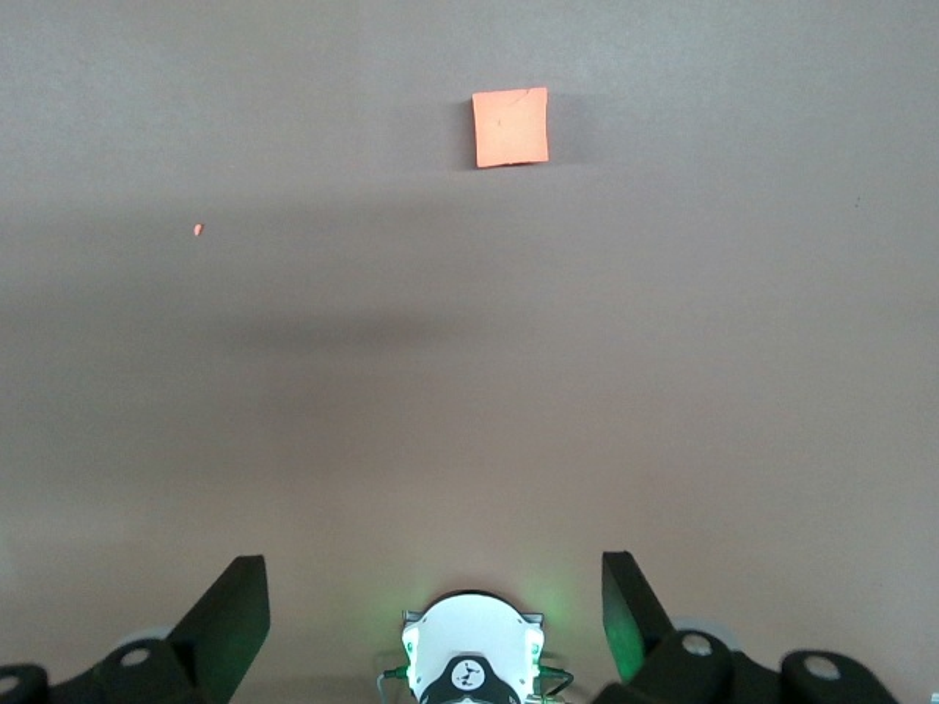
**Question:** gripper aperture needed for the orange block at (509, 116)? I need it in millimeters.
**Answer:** About 60 mm

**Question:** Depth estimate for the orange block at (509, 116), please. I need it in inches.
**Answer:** About 19 in

